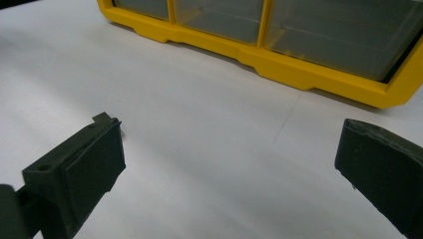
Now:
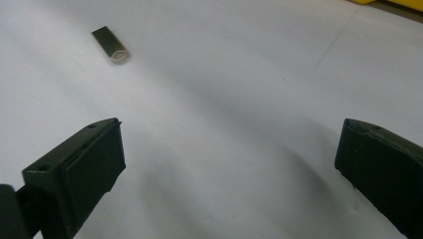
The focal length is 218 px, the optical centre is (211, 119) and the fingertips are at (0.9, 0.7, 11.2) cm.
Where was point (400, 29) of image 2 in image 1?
[333, 109]
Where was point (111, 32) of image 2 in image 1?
[109, 116]
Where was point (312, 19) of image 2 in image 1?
[268, 102]
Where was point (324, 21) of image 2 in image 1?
[277, 103]
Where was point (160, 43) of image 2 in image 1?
[150, 125]
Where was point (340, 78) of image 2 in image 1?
[294, 148]
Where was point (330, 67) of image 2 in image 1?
[285, 140]
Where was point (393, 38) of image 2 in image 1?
[329, 116]
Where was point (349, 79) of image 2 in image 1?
[301, 149]
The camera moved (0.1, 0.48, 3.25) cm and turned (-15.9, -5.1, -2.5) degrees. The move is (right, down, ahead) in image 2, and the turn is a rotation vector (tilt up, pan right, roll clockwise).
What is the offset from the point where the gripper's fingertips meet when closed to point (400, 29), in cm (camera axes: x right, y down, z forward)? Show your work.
Same point in image 1: (333, 109)
Lens distortion: small
With the camera's turn undone = (333, 109) rotated by (15.9, 5.1, 2.5) degrees = (369, 50)
Disparity in x = 369 - 400 = -31 px
Pixels from centre = 369 - 211 = 158 px
Depth = (focal length * move right - pixels from centre * move ahead) / disparity = (218 * 0.1 - 158 * 3.25) / (-31) = (21.8 - 513.5) / (-31) = -491.7 / (-31) = 15.9 cm
Right of the camera ≈ 14.0 cm
Down from the camera ≈ -6.6 cm
Offset = (right, down, depth) - fingertips = (14.0, -6.6, 15.9) - (0.9, 0.7, 11.2) = (13.1, -7.3, 4.7) cm
If I closed now, would that point be between the fingertips? no
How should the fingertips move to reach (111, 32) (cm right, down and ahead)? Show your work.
Same point in image 1: (109, 116)
Lens distortion: small, but there's too little parallax to triangulate reliably
Depth by eye ≈ 15.7 cm
Right of the camera = (x - centre x) * depth / focal length = (111 - 211) * 15.7 / 218 = -7.2 cm
Down from the camera = (y - centre y) * depth / focal length = (32 - 119) * 15.7 / 218 = -6.3 cm
Offset = (right, down, depth) - fingertips = (-7.2, -6.3, 15.7) - (0.9, 0.7, 11.2) = (-8.1, -7.0, 4.5) cm
If I closed now, would that point be between the fingertips? no
